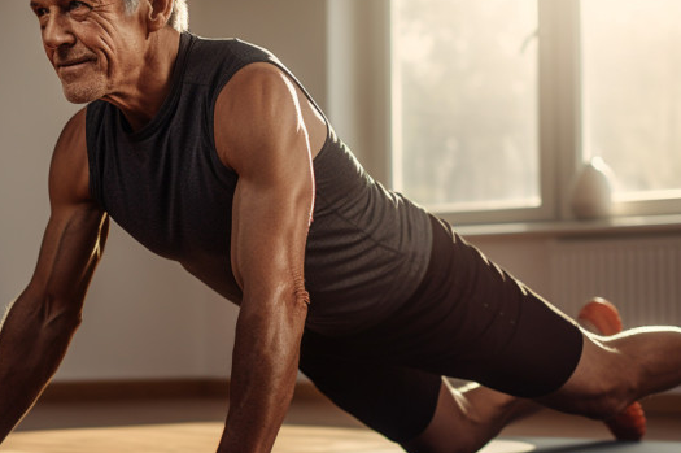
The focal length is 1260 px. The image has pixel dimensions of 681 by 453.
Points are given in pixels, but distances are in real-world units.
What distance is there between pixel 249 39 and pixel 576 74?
4.19 feet

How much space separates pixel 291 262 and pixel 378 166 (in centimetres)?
319

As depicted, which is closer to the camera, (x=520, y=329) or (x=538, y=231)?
(x=520, y=329)

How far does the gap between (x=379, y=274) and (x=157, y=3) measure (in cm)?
51

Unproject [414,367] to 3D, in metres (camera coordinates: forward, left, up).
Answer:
(2.09, -0.12, -0.23)

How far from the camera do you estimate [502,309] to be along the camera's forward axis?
6.61 ft

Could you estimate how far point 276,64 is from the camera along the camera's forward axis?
1664mm

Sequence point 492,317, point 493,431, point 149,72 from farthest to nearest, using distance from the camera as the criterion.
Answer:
point 493,431 > point 492,317 > point 149,72

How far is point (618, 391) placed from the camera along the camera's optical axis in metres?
2.21

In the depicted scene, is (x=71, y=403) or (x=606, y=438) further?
(x=71, y=403)

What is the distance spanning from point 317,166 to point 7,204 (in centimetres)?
336

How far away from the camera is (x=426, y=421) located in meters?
2.22

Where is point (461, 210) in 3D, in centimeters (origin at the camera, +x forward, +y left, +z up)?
(448, -43, 5)

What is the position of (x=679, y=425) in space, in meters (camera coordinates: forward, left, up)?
(3.38, -0.90, -0.53)

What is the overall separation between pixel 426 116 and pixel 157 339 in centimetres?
134

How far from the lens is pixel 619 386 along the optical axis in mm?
2203

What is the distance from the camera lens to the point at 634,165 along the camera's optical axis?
4180 mm

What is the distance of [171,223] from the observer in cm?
170

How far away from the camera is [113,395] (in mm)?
4748

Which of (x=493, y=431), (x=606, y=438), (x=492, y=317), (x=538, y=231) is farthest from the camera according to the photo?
(x=538, y=231)

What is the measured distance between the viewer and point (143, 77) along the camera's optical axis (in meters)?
1.68

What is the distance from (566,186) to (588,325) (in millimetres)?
1740
